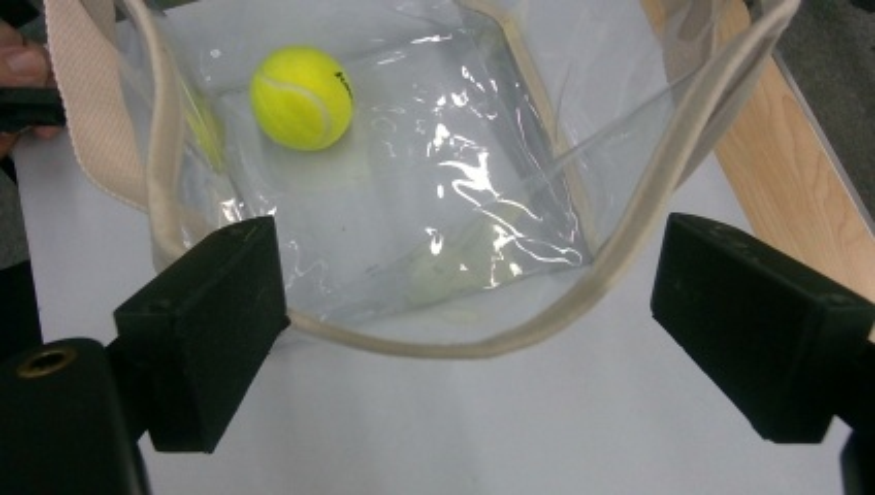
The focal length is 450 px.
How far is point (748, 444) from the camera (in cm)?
29.3
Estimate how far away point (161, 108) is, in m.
0.130
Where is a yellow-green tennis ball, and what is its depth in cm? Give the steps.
Pixel: (300, 87)
Edge pixels: (301, 46), (301, 149)
Size in pixels = 149 - 46 = 103 px
Actual size ≈ 6.7 cm
Depth = focal length · actual size / size in pixels = 450 · 6.7 / 103 = 29.3 cm
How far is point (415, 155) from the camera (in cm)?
33.1
